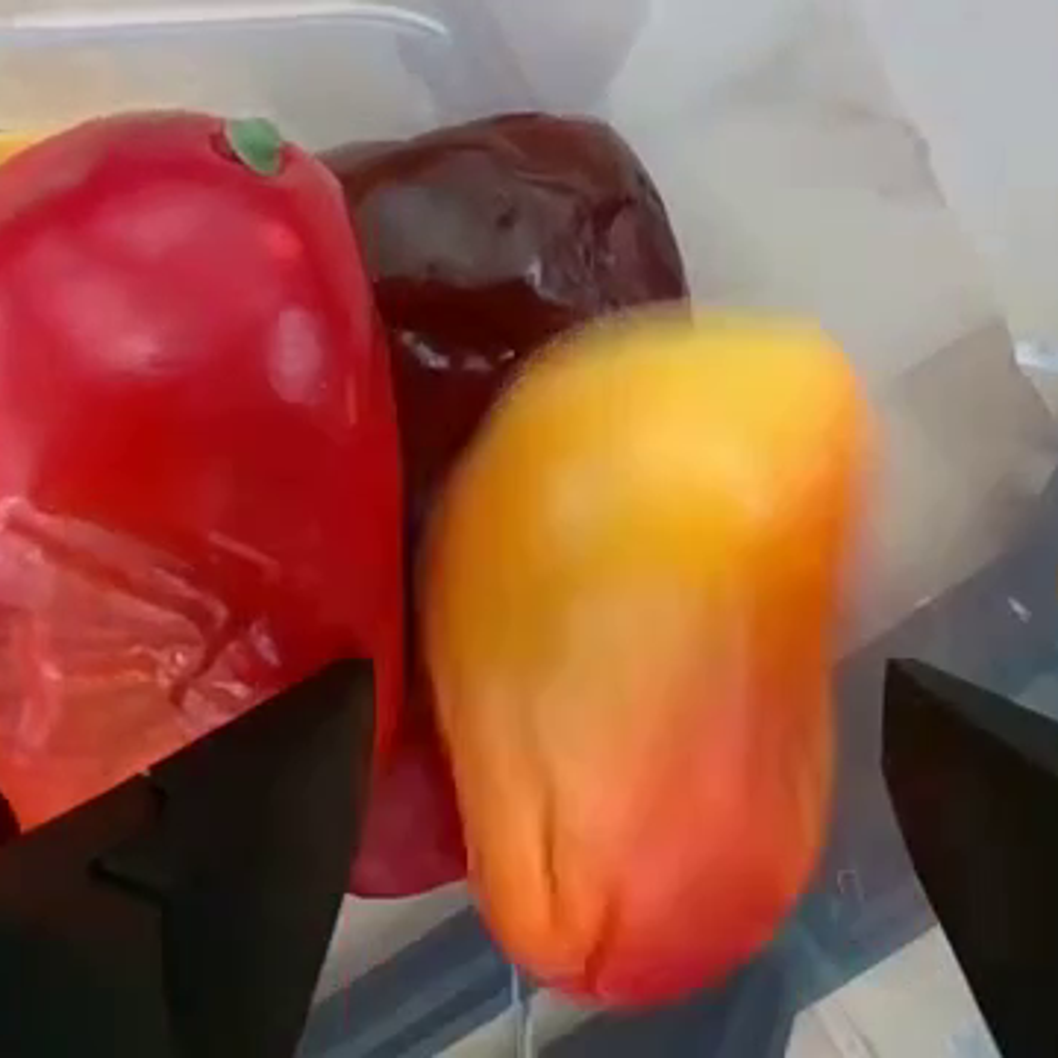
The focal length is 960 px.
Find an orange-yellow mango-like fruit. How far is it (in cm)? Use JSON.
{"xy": [633, 556], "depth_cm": 11.0}
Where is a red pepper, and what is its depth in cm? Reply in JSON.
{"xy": [130, 512], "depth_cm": 10.3}
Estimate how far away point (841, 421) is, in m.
0.12
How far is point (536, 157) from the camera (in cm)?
13.5
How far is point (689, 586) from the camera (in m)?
0.11
